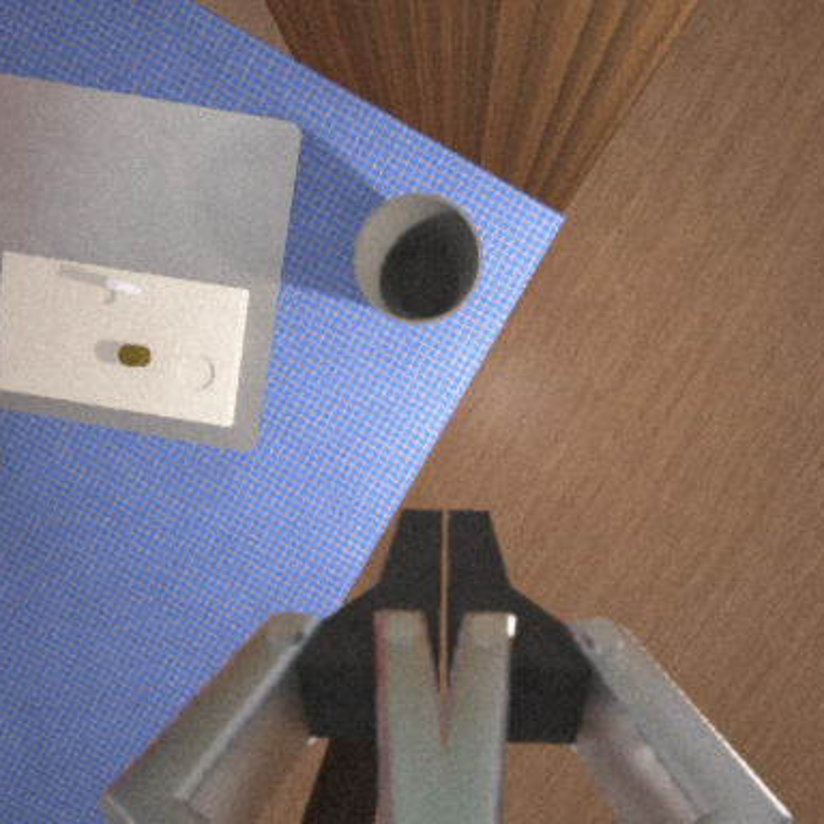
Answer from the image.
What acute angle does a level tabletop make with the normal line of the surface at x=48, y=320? 90°
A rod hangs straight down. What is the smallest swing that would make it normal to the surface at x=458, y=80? 90°
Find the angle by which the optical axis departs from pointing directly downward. 7°
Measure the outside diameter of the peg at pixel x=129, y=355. 0.02 m
